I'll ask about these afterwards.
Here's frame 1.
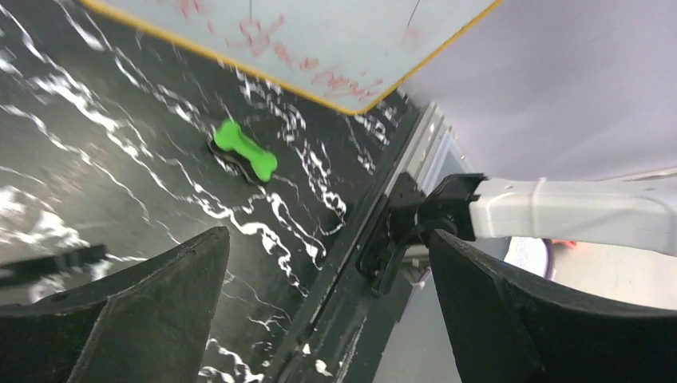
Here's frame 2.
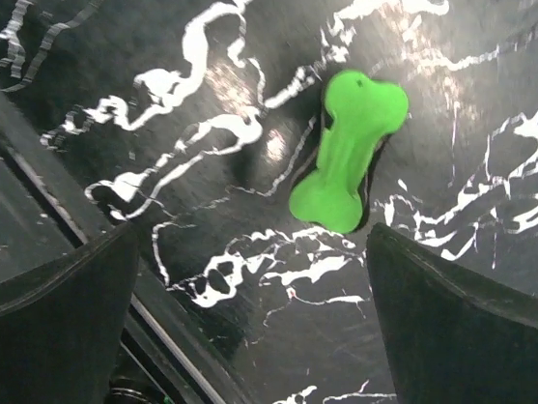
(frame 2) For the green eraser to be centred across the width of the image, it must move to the left.
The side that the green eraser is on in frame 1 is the left.
